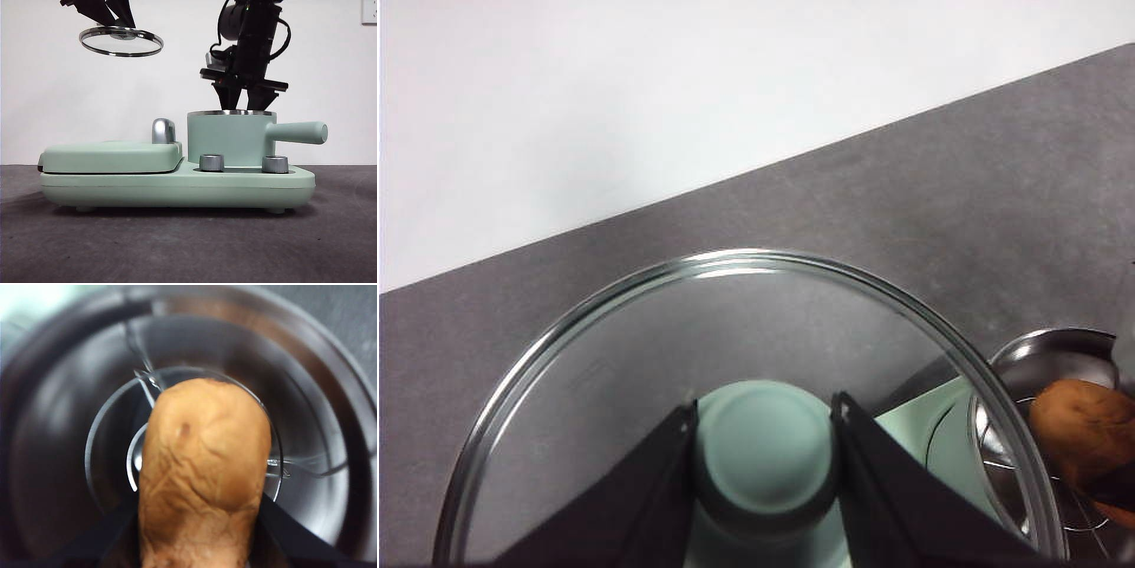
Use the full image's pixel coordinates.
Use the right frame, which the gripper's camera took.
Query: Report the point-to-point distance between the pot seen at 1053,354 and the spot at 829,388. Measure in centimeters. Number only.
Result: 14.3
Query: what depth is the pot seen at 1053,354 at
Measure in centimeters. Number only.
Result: 34.0
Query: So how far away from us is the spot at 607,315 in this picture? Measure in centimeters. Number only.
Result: 18.1
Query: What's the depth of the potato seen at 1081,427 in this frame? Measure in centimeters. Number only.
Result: 30.9
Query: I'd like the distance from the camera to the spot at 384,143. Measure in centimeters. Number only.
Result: 39.3
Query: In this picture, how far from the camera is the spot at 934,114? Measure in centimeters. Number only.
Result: 67.2
